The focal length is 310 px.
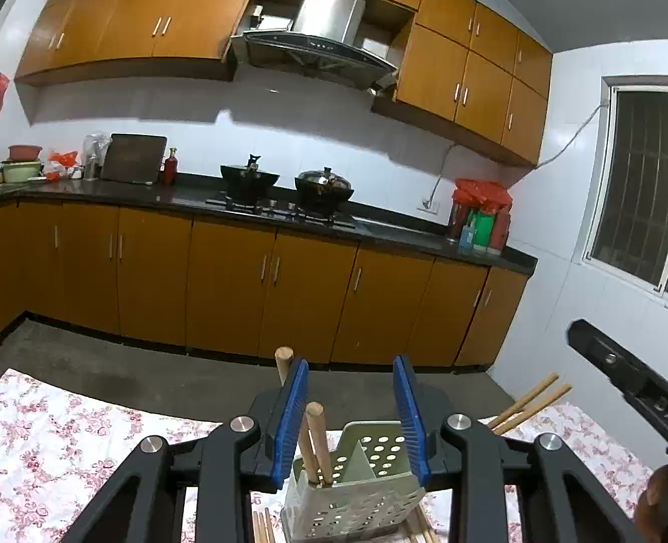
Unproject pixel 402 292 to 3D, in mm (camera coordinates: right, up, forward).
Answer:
(354, -108, 1566)

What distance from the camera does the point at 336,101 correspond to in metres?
1.741

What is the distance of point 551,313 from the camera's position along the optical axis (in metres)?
1.513

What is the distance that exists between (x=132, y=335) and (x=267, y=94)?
1.569m

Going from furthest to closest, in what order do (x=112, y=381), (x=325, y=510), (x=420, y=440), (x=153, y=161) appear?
1. (x=153, y=161)
2. (x=112, y=381)
3. (x=325, y=510)
4. (x=420, y=440)

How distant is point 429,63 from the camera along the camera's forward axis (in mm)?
1407

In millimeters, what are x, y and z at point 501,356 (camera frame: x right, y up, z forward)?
(1155, -582, 1864)

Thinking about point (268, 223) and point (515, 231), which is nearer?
point (268, 223)

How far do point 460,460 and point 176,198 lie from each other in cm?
153.1

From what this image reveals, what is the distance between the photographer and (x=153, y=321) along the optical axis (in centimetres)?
135.4

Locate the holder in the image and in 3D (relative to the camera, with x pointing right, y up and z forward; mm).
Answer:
[353, 503], at (14, -192, 205)

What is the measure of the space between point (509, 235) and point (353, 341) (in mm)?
1375

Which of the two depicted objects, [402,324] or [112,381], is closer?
[112,381]

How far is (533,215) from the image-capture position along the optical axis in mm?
1756

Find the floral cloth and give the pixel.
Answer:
(52, 452)

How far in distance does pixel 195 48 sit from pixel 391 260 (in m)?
1.508

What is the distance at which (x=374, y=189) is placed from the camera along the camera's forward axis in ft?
6.429

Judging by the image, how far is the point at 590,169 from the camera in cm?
129.3

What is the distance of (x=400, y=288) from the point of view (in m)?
1.558
